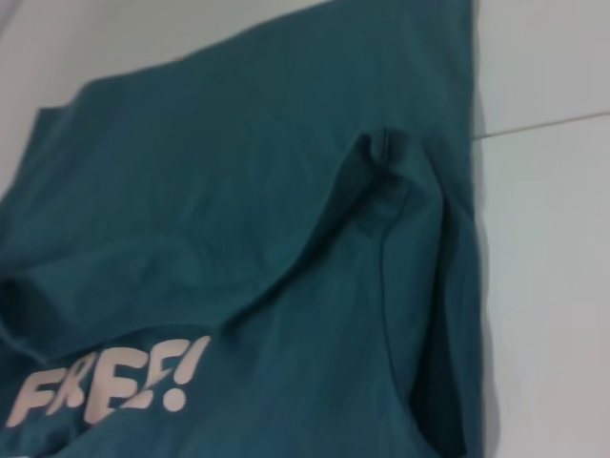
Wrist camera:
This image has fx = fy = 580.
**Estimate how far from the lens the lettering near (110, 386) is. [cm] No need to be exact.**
Approximately 37 centimetres

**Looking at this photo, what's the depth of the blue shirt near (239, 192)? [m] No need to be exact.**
Approximately 0.45 metres

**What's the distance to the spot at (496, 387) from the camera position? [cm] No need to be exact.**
Approximately 28 centimetres

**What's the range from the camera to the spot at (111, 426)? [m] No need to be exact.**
Approximately 0.35 metres

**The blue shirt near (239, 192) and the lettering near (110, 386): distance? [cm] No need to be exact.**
Approximately 17 centimetres

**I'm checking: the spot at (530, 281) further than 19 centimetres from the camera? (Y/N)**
Y

